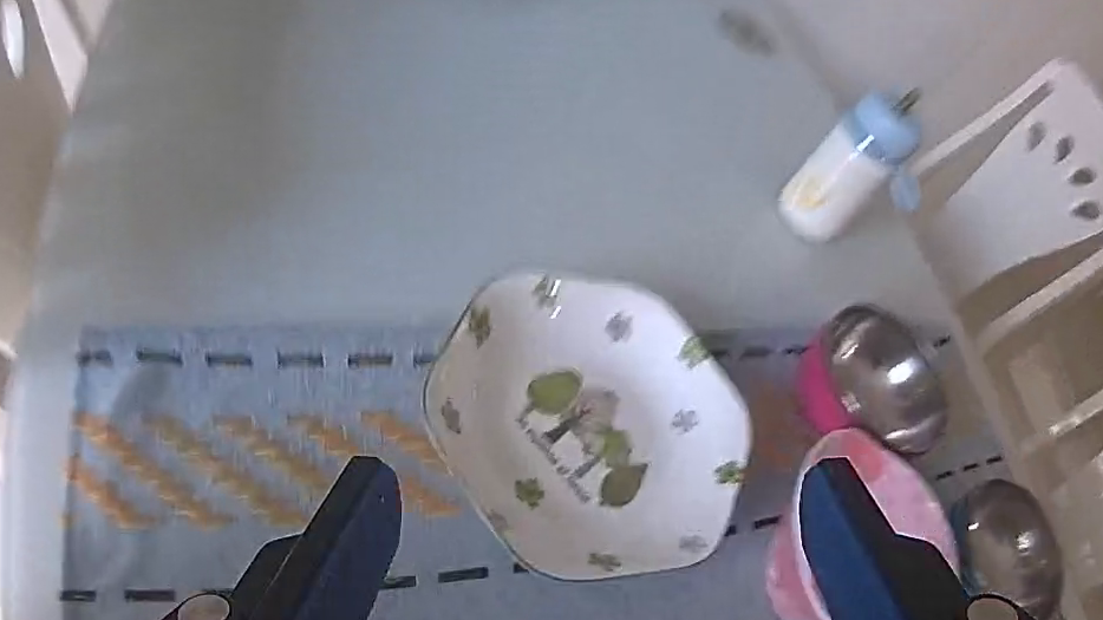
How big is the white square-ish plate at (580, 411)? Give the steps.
Physical size ~ 19.9 cm
Edges: (488, 285), (689, 563)
Apparent size = sqrt((689 - 488)**2 + (563 - 285)**2) = 343 px
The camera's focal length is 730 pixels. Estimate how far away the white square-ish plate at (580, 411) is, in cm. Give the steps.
Depth = focal length * physical size / apparent size = 730 * 19.9 / 343 = 42.4 cm
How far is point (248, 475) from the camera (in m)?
0.33
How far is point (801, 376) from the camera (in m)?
0.50
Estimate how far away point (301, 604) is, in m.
0.07
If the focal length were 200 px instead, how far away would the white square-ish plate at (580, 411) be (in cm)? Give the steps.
Depth = focal length * physical size / apparent size = 200 * 19.9 / 343 = 11.6 cm
